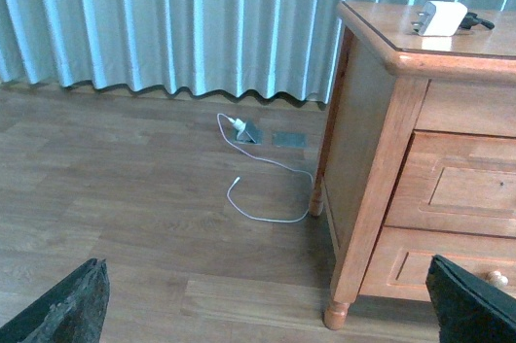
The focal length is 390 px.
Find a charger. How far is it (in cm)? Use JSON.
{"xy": [440, 19], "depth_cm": 47.3}
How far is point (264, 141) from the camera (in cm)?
140.1
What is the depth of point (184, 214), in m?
1.025
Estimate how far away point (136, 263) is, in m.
0.868
